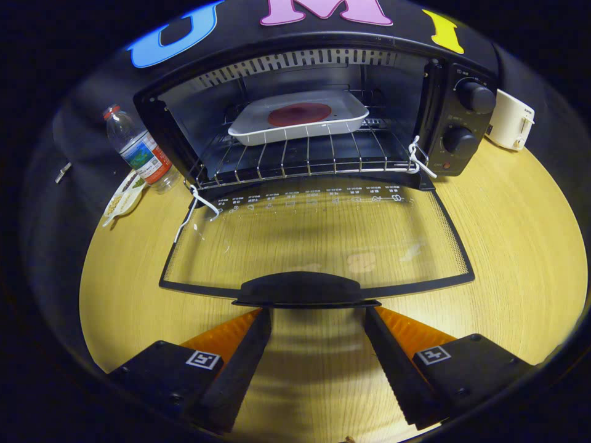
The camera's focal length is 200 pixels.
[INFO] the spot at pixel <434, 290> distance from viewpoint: 0.135 m
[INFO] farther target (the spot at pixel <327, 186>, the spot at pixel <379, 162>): The spot at pixel <327, 186>
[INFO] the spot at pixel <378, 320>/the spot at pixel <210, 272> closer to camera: The spot at pixel <378, 320>
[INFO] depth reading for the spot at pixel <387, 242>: 0.170 m
